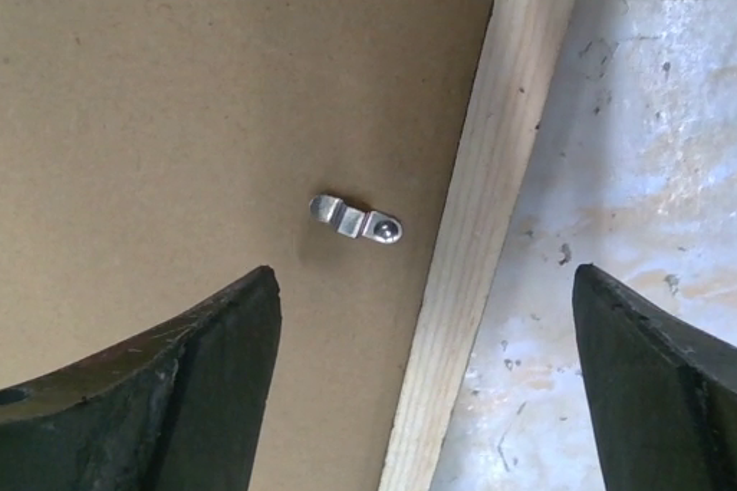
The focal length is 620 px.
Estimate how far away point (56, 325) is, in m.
0.189
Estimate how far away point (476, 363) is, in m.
0.184
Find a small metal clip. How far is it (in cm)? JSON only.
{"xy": [372, 224], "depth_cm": 16.5}
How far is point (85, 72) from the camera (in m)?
0.153
